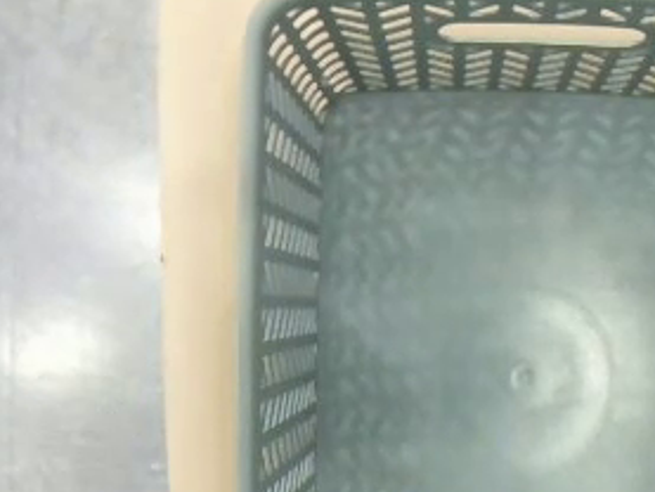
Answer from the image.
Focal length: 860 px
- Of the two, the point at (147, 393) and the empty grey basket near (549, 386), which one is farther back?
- The point at (147, 393) is the more distant one.
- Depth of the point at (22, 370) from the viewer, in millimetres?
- It's roughly 1330 millimetres from the lens.
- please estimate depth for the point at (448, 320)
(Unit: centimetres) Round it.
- Roughly 41 centimetres.
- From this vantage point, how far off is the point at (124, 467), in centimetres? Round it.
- Its depth is about 129 centimetres.
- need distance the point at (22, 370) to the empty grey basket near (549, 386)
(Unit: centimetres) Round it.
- Best guess: 112 centimetres.
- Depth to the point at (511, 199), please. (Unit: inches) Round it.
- Looks like 16 inches.
